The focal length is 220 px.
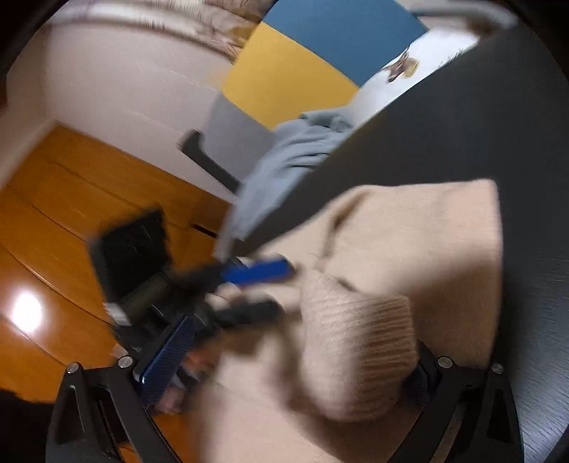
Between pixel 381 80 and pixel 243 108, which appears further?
pixel 243 108

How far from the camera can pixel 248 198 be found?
0.86m

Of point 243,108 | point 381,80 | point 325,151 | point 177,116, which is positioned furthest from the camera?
point 177,116

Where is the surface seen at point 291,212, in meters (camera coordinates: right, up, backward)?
(0.011, 0.057, -0.338)

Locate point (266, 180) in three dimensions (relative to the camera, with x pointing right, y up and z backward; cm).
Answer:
(-6.2, 24.1, -73.1)

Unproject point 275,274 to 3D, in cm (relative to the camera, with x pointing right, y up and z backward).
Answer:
(-0.8, -2.2, -19.7)

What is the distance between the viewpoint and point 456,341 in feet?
0.25

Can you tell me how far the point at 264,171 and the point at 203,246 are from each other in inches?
33.58

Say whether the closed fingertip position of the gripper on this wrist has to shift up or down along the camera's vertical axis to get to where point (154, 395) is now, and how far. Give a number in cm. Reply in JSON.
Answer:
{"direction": "down", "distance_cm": 2.1}

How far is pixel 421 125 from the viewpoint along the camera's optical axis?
0.16m

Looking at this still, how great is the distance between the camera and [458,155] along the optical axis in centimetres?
11.8

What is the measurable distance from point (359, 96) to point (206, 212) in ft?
4.31

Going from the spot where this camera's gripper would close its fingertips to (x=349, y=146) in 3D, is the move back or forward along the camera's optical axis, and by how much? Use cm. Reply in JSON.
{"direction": "forward", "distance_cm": 13.7}

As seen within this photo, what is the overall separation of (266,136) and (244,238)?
57.5 cm

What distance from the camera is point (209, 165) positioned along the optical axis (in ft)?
3.75

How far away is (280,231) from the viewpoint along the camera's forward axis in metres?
0.35

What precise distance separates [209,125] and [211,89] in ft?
0.79

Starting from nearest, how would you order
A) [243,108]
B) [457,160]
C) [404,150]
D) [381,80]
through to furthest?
[457,160]
[404,150]
[381,80]
[243,108]

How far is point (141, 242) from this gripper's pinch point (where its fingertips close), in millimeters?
158

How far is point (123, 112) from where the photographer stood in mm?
952

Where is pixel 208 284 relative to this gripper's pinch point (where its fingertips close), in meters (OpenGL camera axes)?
(-0.076, 0.002, -0.075)

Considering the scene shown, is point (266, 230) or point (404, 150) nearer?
point (404, 150)

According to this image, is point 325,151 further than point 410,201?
Yes

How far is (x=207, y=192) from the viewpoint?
159.3 cm

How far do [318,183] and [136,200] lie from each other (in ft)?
4.75

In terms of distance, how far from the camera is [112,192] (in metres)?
1.14

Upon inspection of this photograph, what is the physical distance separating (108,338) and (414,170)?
56.60 inches
